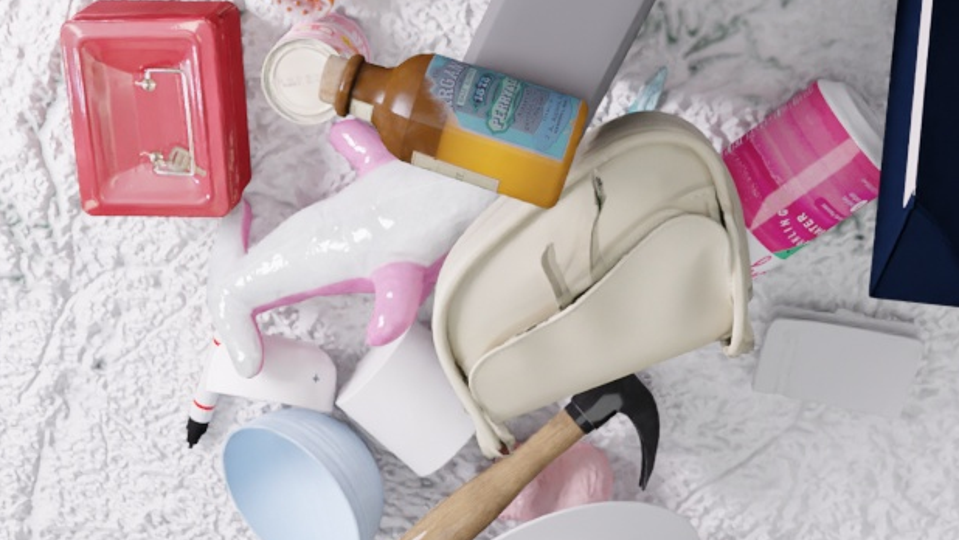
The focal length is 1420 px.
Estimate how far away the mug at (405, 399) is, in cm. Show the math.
Endpoints: (366, 352), (465, 445)
True size ≈ 10.8 cm
Size in pixels = √((465 - 366)² + (445 - 352)²) = 136 px
Depth = focal length × true size / size in pixels = 1420 × 10.8 / 136 = 112.8 cm
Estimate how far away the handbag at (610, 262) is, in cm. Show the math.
Endpoints: (433, 341), (741, 210)
True size ≈ 22.0 cm
Size in pixels = √((741 - 433)² + (341 - 210)²) = 335 px
Depth = focal length × true size / size in pixels = 1420 × 22.0 / 335 = 93.3 cm
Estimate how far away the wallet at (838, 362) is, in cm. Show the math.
Endpoints: (760, 345), (918, 375)
True size ≈ 12.1 cm
Size in pixels = √((918 - 760)² + (375 - 345)²) = 161 px
Depth = focal length × true size / size in pixels = 1420 × 12.1 / 161 = 106.7 cm
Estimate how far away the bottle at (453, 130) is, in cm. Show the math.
Endpoints: (322, 73), (574, 158)
True size ≈ 15.8 cm
Size in pixels = √((574 - 322)² + (158 - 73)²) = 266 px
Depth = focal length × true size / size in pixels = 1420 × 15.8 / 266 = 84.3 cm
